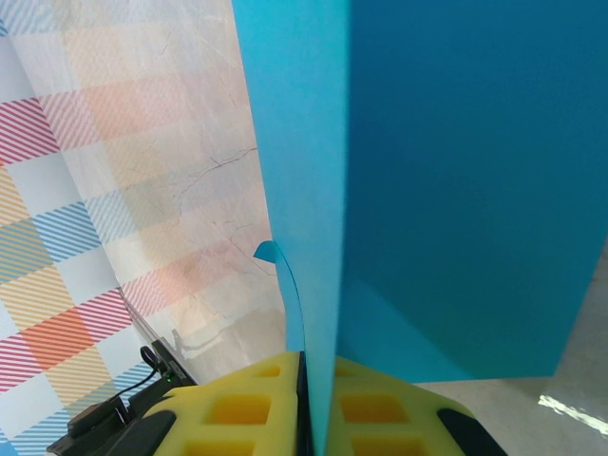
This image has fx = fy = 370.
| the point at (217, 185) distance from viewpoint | 168 mm. |
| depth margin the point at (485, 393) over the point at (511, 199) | 24 mm. |
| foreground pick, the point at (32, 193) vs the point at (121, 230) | The point at (121, 230). |
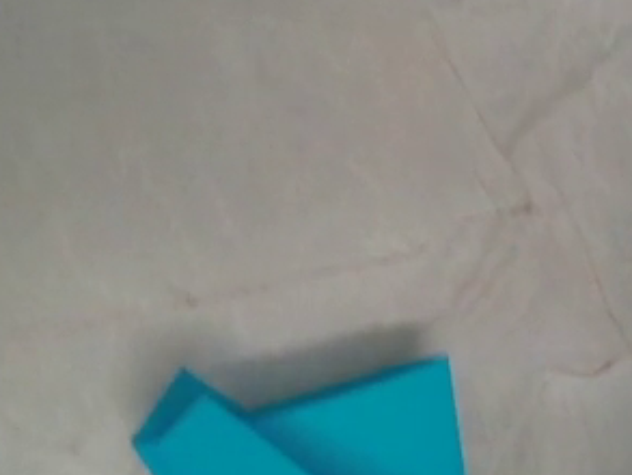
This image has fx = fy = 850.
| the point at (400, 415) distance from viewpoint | 200 mm. |
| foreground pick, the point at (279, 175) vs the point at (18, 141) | The point at (18, 141). |
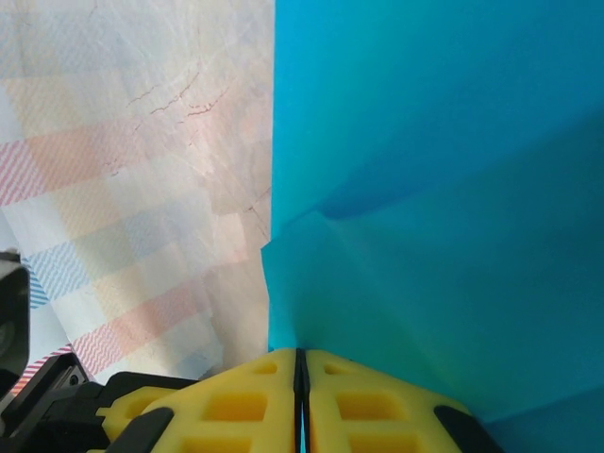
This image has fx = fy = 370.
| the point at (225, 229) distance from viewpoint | 97 mm. |
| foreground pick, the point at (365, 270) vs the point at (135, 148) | The point at (365, 270). |
